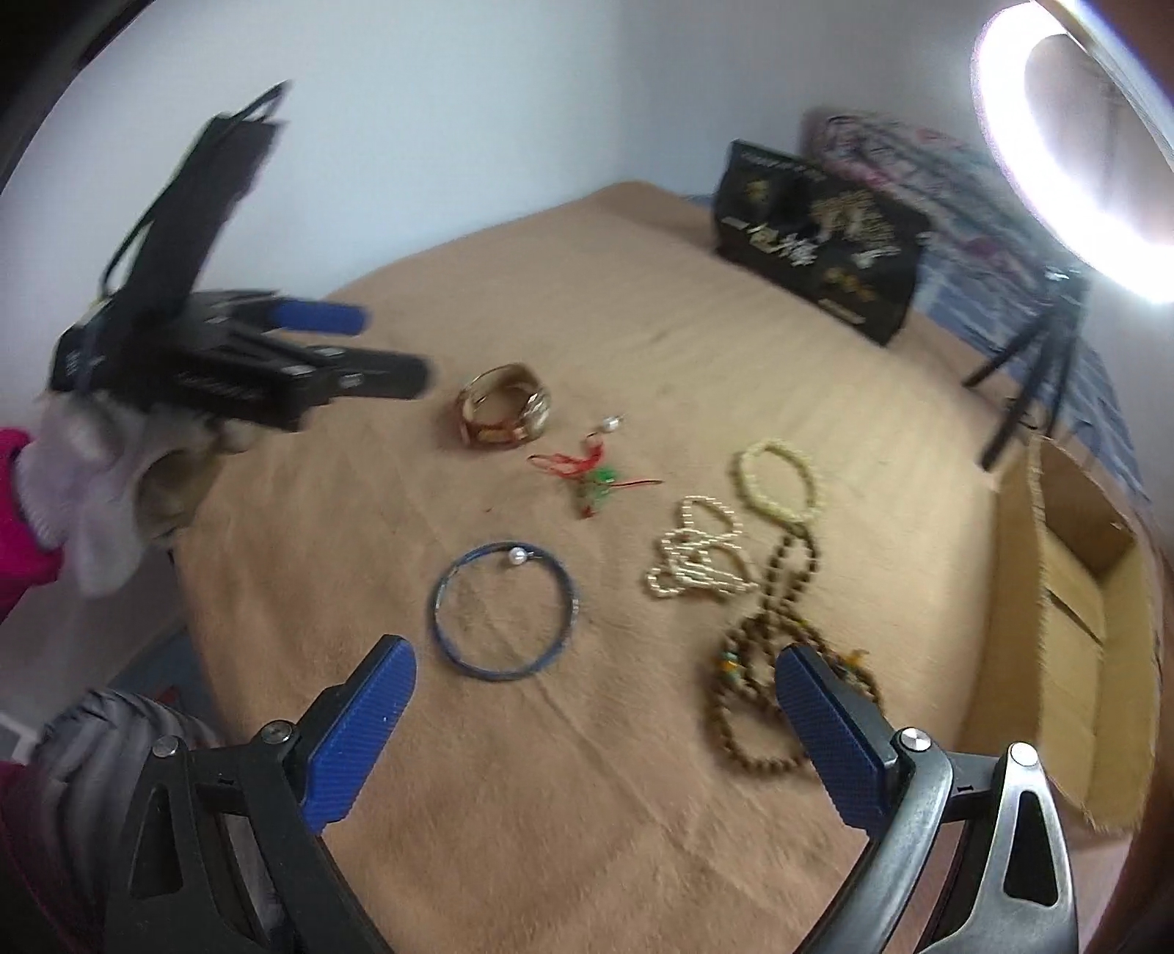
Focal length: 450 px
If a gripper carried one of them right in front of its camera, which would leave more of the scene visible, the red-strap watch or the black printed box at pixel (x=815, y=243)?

The red-strap watch.

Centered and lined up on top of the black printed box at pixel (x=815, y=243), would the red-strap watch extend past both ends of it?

No.

